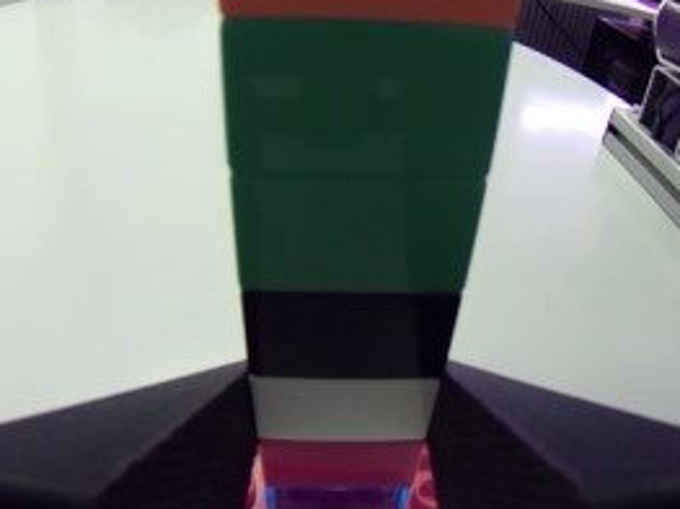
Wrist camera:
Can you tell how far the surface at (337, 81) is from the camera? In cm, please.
6.3 cm

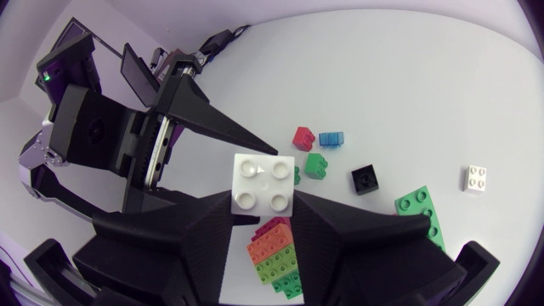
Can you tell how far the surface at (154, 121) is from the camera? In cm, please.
12.5 cm

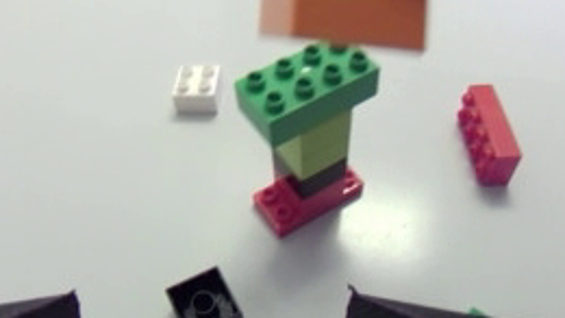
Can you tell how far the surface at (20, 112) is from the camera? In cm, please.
36.8 cm

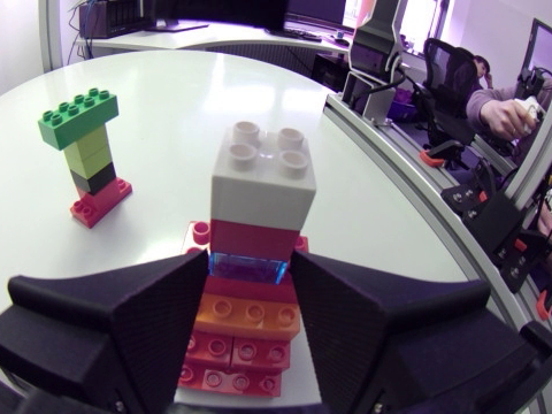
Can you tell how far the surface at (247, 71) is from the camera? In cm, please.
57.9 cm

